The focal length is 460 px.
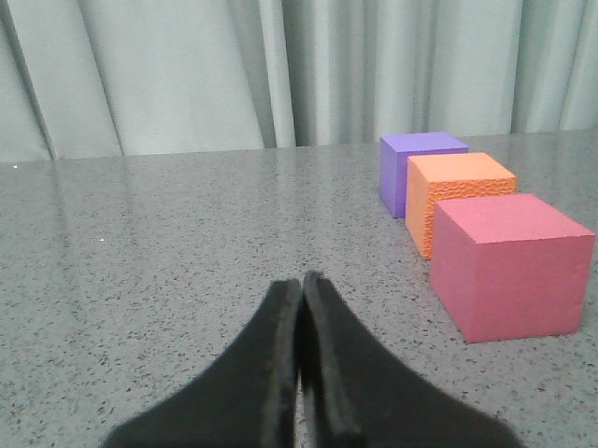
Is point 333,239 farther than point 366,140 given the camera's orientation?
No

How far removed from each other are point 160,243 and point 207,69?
313 millimetres

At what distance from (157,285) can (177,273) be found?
1.8 centimetres

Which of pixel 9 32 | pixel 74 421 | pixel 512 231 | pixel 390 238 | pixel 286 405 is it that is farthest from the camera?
pixel 9 32

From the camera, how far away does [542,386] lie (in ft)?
0.69

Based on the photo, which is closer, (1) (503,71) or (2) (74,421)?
(2) (74,421)

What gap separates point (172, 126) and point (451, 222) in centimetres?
47.6

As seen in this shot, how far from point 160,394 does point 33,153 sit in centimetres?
53.3

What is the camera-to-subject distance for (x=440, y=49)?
25.21 inches

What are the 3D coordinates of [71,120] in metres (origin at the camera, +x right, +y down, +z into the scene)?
(-0.305, -0.110, 0.617)

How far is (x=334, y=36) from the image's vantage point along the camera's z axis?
1.997 ft

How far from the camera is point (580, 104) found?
2.127 ft

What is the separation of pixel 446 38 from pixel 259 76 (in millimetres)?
260

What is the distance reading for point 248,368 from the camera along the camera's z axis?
0.07 metres

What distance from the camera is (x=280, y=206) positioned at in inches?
17.19

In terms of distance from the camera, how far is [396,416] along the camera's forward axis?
0.06 metres

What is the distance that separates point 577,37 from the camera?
62.0 cm

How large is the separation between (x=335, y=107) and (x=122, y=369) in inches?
19.09

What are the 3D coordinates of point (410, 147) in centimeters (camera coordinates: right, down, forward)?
(9.4, -4.8, 38.9)

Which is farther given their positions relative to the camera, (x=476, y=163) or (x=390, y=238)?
(x=390, y=238)

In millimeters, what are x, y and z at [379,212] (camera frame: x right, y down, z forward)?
(72, 8, 413)

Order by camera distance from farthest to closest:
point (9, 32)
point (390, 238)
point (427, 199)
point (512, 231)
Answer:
point (9, 32)
point (390, 238)
point (427, 199)
point (512, 231)

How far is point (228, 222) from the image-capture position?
40.7 cm
